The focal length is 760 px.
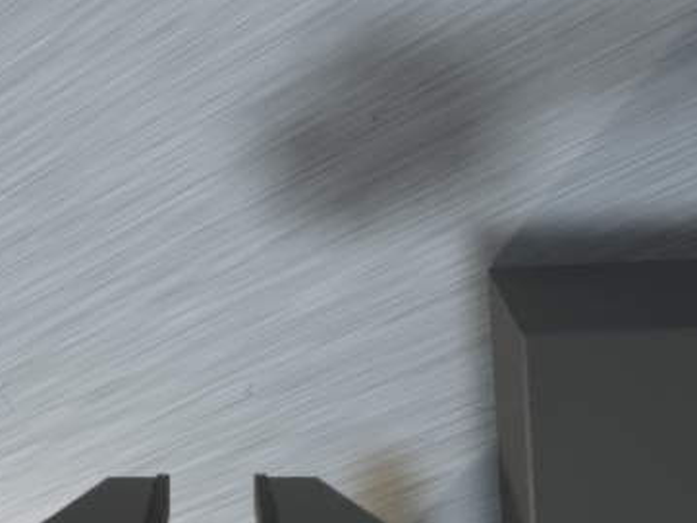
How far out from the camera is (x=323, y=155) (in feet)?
0.691

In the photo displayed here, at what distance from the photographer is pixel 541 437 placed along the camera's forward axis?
0.574 feet

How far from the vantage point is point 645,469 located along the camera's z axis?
17.6cm

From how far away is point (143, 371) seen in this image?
0.754ft

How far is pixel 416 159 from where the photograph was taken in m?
0.210

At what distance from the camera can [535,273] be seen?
0.210 meters

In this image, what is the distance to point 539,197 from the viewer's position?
0.696 feet

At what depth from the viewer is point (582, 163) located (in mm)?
209
